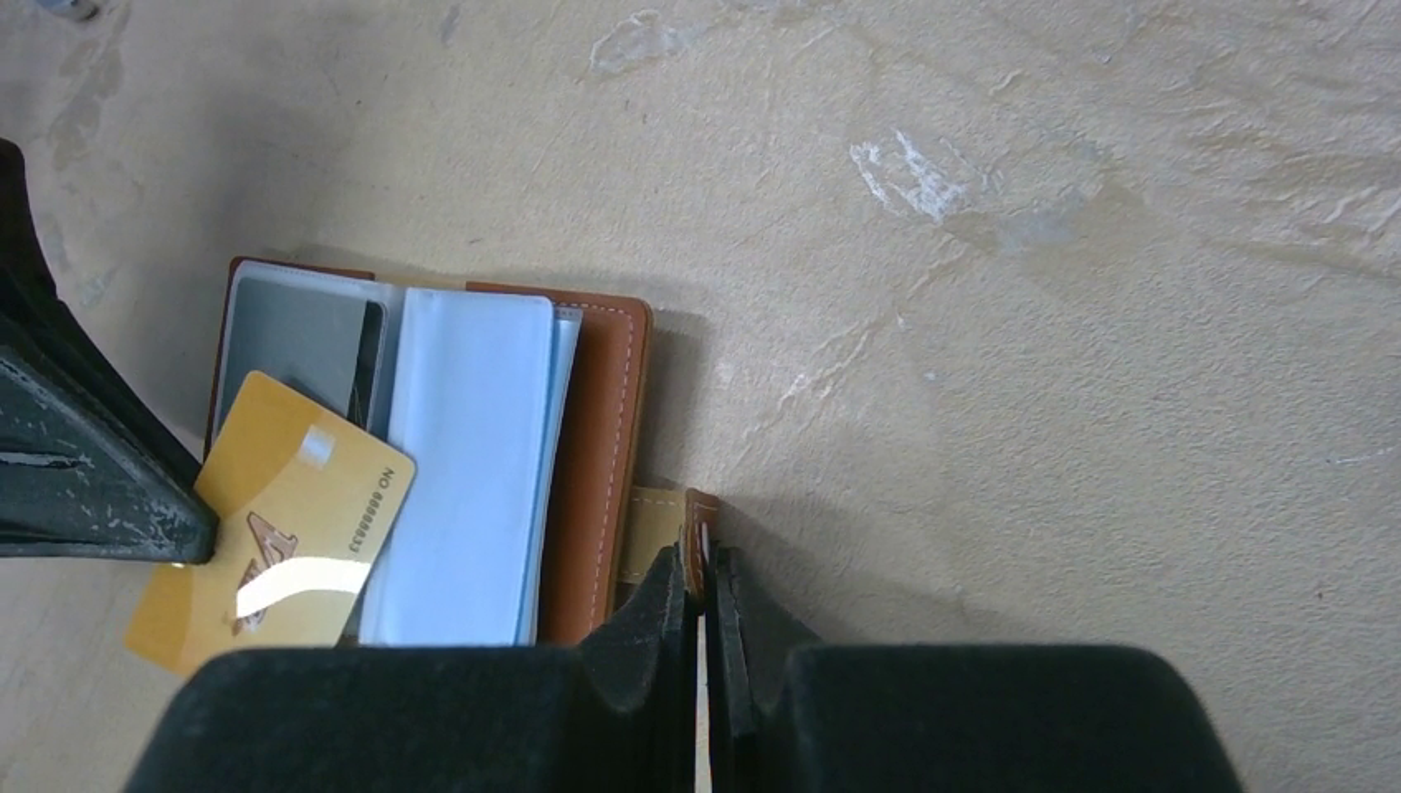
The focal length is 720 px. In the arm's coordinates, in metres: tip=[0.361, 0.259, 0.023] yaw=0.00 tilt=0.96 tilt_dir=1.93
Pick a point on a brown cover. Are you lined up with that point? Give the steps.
Brown cover: pixel (603, 430)
Going straight down, the gripper lands at: (722, 529)
Gap right in the picture ≈ -0.021 m
Gap up in the picture ≈ 0.021 m
Picture right, in the arm's axes = (cos(yaw), sin(yaw)) = (cos(0.00), sin(0.00)) = (1.000, 0.000)
Picture up, in the arm's axes = (-sin(yaw), cos(yaw)) = (0.000, 1.000)
Move = gap right * picture right + gap up * picture up = -0.021 * (1.000, 0.000) + 0.021 * (0.000, 1.000) = (-0.021, 0.021) m
Target = tip + move = (0.361, 0.259) + (-0.021, 0.021) = (0.340, 0.280) m
Length of the move = sqrt((-0.021)^2 + 0.021^2) = 0.030 m
Lined up (within 0.02 m)? 0.030 >= 0.02, so no
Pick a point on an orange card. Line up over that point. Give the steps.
Orange card: pixel (273, 529)
Going straight down, the gripper lands at: (722, 529)
Gap right in the picture ≈ -0.117 m
Gap up in the picture ≈ -0.004 m
Picture right, in the arm's axes = (cos(yaw), sin(yaw)) = (cos(0.00), sin(0.00)) = (1.000, 0.000)
Picture up, in the arm's axes = (-sin(yaw), cos(yaw)) = (0.000, 1.000)
Move = gap right * picture right + gap up * picture up = -0.117 * (1.000, 0.000) + (-0.004) * (0.000, 1.000) = (-0.117, -0.004) m
Target = tip + move = (0.361, 0.259) + (-0.117, -0.004) = (0.244, 0.255) m
Length of the move = sqrt((-0.117)^2 + (-0.004)^2) = 0.117 m
Lined up before moving (within 0.02 m)? 0.117 >= 0.02, so no
